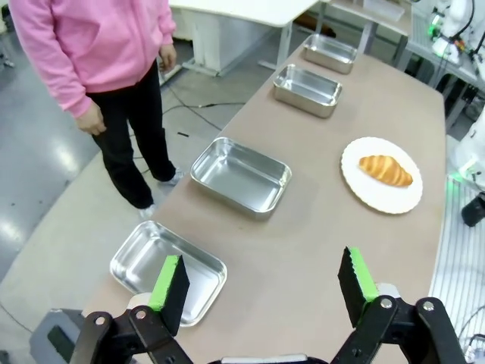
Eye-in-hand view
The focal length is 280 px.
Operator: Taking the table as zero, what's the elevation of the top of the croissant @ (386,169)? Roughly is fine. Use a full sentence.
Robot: Measured up from the table, the highest point of the croissant @ (386,169) is at 46 mm.
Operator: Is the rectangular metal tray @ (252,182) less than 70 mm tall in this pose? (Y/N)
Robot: Y.
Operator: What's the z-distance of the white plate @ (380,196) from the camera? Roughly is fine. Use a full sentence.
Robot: As far as I can tell, the white plate @ (380,196) is 576 mm from the camera.
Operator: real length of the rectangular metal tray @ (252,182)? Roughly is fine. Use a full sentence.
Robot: End to end, the rectangular metal tray @ (252,182) spans about 188 mm.
